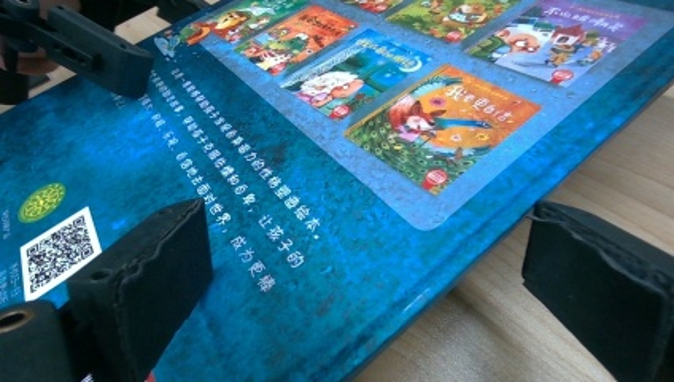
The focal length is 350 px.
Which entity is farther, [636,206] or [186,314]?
[636,206]

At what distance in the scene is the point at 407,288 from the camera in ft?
0.26

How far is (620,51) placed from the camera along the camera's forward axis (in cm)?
11.1

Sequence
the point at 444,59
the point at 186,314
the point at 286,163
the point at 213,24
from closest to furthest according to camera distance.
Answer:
the point at 186,314
the point at 286,163
the point at 444,59
the point at 213,24

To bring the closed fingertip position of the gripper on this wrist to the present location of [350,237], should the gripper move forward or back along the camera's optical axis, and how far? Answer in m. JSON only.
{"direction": "back", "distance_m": 0.023}

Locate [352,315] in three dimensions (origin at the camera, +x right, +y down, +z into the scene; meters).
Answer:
(0.004, 0.028, 0.078)

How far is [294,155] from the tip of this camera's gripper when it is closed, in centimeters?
2.9

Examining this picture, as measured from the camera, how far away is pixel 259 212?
0.10 m

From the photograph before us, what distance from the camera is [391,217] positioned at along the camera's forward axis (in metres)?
0.09

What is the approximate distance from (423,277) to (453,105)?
0.06 meters

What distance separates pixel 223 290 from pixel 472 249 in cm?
6.3

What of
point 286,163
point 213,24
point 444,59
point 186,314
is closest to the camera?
point 186,314

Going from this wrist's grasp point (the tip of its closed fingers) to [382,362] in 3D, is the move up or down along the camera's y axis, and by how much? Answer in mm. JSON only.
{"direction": "down", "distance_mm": 52}

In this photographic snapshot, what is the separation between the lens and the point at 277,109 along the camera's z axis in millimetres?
139

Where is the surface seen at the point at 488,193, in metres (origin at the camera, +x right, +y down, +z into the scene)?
(0.039, 0.001, 0.088)

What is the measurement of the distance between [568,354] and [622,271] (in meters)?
0.07

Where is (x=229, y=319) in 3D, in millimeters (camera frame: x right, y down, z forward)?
(-26, 31, 84)

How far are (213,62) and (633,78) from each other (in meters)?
0.17

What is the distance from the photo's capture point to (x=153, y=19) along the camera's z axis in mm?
318

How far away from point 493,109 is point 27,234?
0.16 m

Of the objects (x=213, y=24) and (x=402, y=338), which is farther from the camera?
(x=213, y=24)

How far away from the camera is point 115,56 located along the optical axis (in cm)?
14.5

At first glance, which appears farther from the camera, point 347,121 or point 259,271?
point 347,121

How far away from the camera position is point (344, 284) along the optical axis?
83mm

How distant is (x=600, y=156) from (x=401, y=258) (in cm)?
12.5

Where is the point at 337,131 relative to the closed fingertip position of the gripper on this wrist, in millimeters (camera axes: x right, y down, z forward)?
(-8, -27, 6)

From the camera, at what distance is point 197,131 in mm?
142
